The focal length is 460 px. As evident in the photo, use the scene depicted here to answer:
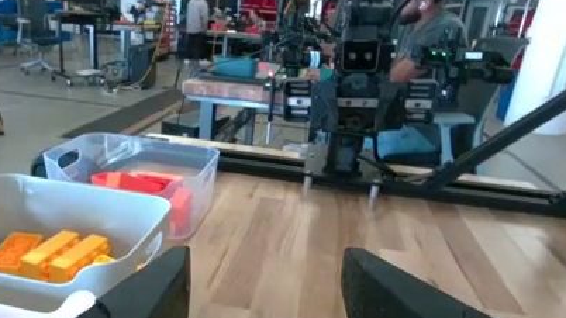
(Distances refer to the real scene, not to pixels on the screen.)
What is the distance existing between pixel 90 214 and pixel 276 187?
33.6cm

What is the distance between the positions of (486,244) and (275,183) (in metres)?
0.312

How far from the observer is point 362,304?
0.310 ft

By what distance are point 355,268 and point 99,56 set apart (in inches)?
203.69

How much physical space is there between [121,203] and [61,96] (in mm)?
4905

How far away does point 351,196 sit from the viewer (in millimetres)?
730

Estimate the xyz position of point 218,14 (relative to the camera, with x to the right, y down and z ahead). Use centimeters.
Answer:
(-56.3, -124.1, 398.9)

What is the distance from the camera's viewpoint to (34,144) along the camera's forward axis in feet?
11.099

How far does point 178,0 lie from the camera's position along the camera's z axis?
4.219 metres

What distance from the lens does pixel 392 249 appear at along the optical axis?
56.3 cm

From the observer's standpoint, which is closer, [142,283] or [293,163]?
[142,283]

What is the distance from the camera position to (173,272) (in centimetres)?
8.5

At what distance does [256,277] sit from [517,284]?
288 millimetres

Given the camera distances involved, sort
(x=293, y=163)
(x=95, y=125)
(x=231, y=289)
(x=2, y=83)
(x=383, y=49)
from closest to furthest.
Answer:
1. (x=231, y=289)
2. (x=383, y=49)
3. (x=293, y=163)
4. (x=95, y=125)
5. (x=2, y=83)

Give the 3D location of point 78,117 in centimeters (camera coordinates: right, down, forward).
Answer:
(-197.6, -40.4, 424.2)

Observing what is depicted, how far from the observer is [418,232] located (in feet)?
2.035

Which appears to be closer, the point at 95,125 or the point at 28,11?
the point at 95,125

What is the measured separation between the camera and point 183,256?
9.5 centimetres

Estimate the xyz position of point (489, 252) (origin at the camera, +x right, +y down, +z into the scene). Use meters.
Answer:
(0.255, 0.117, 0.589)

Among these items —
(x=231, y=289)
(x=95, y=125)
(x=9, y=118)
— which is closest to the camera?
(x=231, y=289)

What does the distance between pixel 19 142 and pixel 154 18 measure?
5.681ft

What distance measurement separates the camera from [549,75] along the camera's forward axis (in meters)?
3.860
